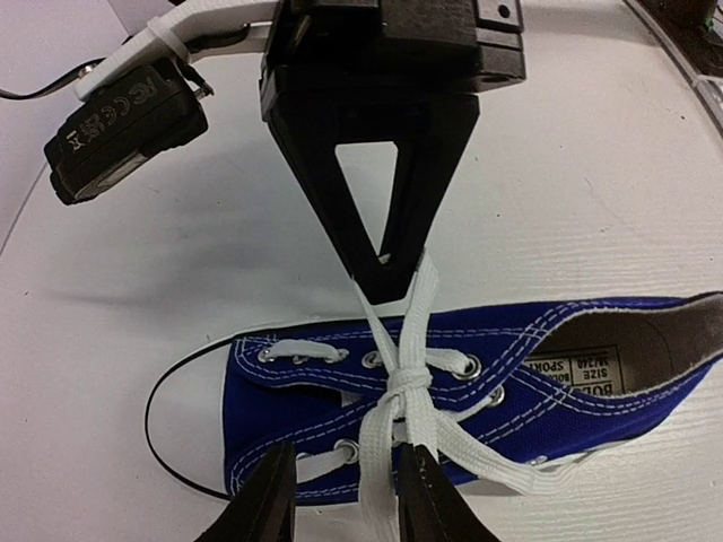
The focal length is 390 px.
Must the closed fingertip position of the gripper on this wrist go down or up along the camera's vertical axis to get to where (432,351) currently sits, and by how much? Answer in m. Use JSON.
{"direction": "up", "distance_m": 0.023}

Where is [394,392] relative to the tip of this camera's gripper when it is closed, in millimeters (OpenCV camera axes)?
(12, -14, 16)

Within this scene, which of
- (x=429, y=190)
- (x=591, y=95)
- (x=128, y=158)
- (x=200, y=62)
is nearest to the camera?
(x=128, y=158)

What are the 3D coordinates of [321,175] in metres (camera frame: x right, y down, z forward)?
(-0.009, -0.026, 0.113)

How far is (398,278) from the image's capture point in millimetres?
140

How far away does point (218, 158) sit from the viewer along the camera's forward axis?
0.919 feet

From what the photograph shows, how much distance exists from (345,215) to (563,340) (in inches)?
4.42

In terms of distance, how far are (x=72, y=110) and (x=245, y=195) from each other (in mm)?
437

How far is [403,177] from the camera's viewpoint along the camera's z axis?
13.1 cm

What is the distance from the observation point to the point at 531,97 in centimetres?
24.7

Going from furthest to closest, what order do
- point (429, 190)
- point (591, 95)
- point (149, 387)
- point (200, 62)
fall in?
1. point (200, 62)
2. point (591, 95)
3. point (149, 387)
4. point (429, 190)

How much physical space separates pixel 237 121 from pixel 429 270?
0.778ft

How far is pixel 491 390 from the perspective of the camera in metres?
0.11

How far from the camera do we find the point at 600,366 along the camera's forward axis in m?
0.14

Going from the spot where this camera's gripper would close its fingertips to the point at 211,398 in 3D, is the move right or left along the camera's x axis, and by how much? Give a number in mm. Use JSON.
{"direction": "left", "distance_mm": 59}

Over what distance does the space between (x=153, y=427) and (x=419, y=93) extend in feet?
0.56

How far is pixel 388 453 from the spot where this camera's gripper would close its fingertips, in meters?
0.01

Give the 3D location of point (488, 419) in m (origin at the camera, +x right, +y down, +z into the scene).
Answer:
(0.043, 0.049, 0.109)

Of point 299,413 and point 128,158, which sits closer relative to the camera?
point 128,158

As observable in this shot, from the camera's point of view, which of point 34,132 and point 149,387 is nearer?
point 149,387

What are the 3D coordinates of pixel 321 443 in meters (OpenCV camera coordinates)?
(-0.010, 0.062, 0.122)

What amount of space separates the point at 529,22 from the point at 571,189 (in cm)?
21.5

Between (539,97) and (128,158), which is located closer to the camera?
(128,158)

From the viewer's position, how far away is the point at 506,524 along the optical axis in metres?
0.14

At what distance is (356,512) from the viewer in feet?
0.50

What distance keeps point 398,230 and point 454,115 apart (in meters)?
0.04

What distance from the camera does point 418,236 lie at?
135 millimetres
